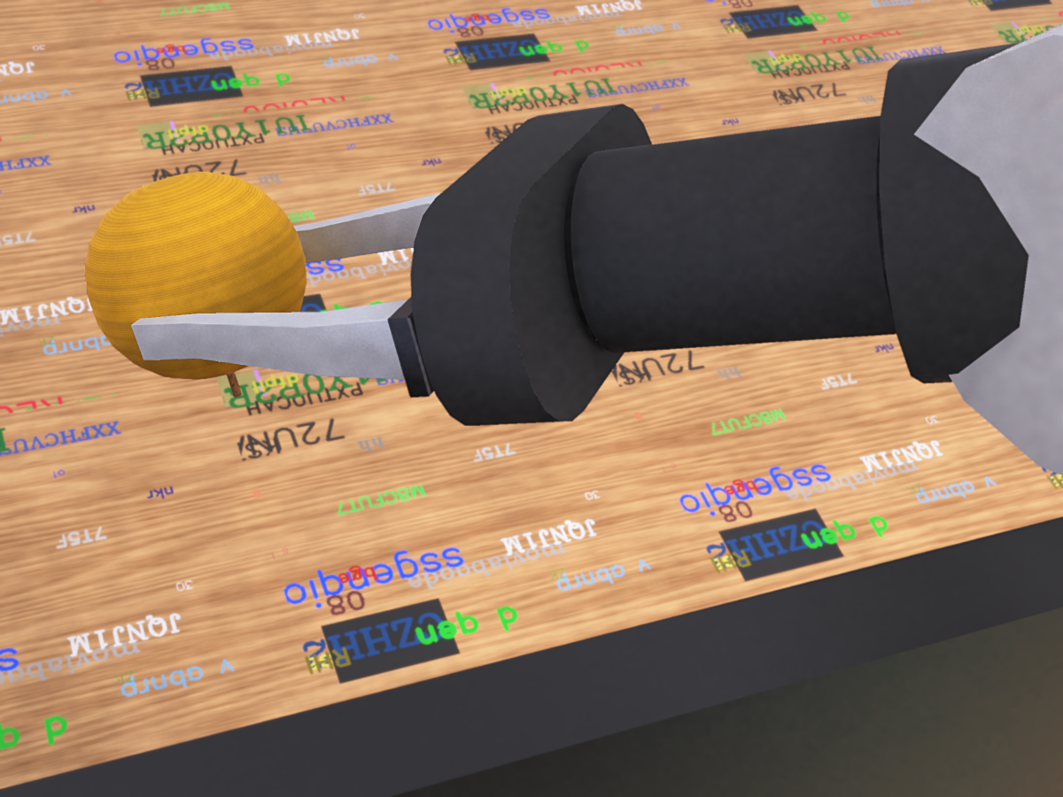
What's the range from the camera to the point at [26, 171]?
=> 62.5 inches
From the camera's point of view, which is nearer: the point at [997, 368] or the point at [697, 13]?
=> the point at [997, 368]
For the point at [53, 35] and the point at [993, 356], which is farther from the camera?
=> the point at [53, 35]
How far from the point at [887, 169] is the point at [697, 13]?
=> 67.3 inches
